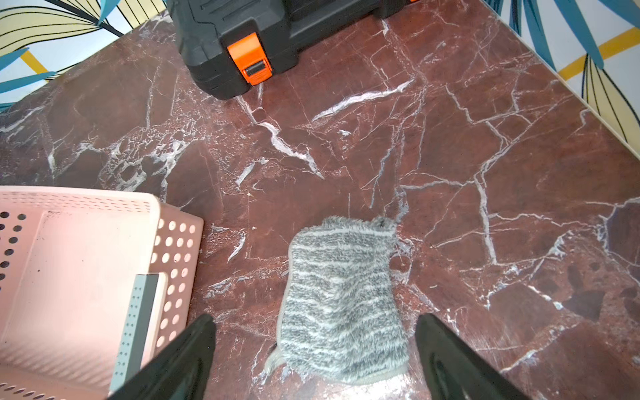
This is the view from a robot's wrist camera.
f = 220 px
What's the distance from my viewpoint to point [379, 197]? 9.9 inches
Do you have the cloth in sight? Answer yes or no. Yes
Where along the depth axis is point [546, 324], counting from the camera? 7.8 inches
